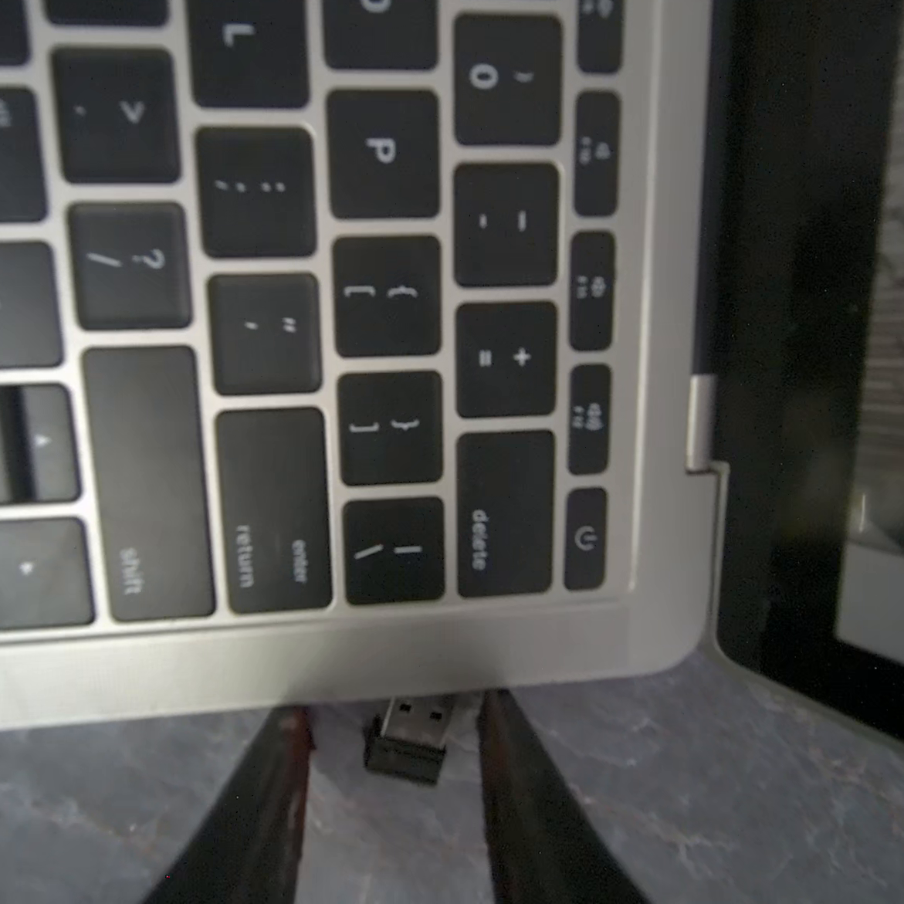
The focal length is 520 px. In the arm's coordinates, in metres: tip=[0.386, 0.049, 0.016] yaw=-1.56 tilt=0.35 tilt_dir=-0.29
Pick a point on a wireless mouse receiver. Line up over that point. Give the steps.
Wireless mouse receiver: at (407, 735)
Going straight down, the gripper lands at: (392, 719)
Error right in the image ≈ 0.003 m
Error up in the image ≈ -0.003 m
Image right, in the arm's axes = (cos(yaw), sin(yaw)) = (cos(-1.56), sin(-1.56)) = (0.011, -1.000)
Image up, in the arm's axes = (-sin(yaw), cos(yaw)) = (1.000, 0.011)
Move = error right · image right + error up · image up = 0.003 · (0.011, -1.000) + (-0.003) · (1.000, 0.011) = (-0.003, -0.003) m
Target = tip + move = (0.386, 0.049) + (-0.003, -0.003) = (0.383, 0.046) m
Length of the move = √((-0.003)² + (-0.003)²) = 0.004 m
Lined up to begin with (within 0.02 m)? 0.004 < 0.02, so yes
